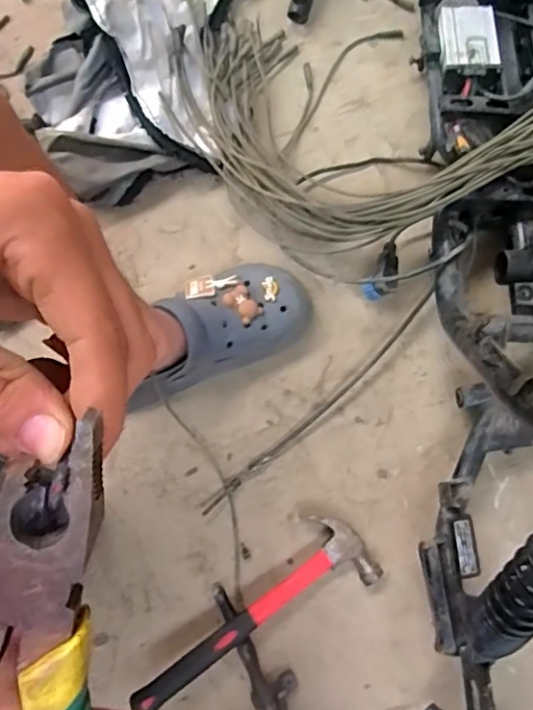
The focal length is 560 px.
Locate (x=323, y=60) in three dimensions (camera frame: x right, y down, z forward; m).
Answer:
(0.080, -0.409, 0.763)

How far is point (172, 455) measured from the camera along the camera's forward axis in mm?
667

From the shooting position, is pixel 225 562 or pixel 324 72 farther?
pixel 324 72

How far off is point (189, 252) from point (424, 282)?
300mm

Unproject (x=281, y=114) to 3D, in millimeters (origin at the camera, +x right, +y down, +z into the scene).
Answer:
(21, -324, 745)

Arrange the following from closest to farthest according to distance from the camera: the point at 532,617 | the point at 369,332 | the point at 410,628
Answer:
1. the point at 532,617
2. the point at 410,628
3. the point at 369,332

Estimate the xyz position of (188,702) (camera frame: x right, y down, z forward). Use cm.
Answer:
(-8.2, 37.0, 62.4)

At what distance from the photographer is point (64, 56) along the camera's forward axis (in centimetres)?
76.4

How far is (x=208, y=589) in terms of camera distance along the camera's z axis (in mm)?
638

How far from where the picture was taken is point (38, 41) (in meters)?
0.774

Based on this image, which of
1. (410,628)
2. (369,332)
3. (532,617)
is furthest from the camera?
(369,332)

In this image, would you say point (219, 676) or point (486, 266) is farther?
point (486, 266)

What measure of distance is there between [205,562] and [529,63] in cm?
73.4

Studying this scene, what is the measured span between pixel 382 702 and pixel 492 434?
0.306 meters

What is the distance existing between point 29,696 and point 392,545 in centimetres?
53.2

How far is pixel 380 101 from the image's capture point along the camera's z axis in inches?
29.49

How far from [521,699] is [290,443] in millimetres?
366

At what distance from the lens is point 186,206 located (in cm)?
73.1

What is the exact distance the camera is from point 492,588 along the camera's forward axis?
18.49 inches

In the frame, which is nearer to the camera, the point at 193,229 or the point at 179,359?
the point at 179,359

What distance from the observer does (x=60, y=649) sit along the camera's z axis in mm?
163

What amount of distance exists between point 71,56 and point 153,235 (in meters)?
0.284

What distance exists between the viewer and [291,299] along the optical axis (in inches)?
25.36
